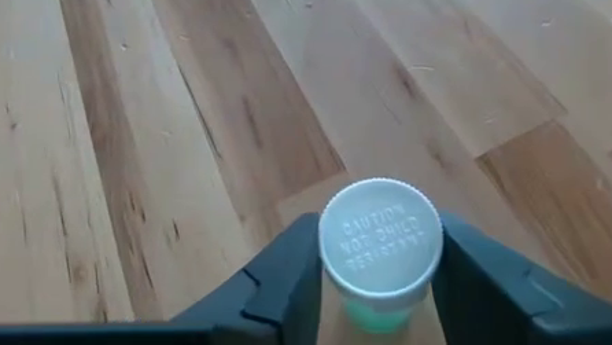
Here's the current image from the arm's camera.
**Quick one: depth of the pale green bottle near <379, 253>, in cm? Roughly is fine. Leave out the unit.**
9

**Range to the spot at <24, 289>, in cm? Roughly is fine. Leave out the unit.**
17

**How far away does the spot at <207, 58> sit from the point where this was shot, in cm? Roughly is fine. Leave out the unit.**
20

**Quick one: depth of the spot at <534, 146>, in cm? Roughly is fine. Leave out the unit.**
16

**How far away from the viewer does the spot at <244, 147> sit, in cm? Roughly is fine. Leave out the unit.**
18

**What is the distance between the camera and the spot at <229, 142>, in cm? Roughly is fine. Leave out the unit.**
18

